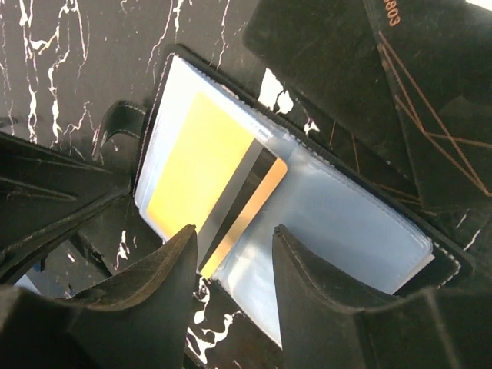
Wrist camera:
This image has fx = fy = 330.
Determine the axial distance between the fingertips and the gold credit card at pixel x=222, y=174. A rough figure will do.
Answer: 2 centimetres
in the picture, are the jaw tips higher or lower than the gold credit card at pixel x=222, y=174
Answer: lower
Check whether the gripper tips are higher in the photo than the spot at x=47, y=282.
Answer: yes
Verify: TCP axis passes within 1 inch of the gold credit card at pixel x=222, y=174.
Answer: yes
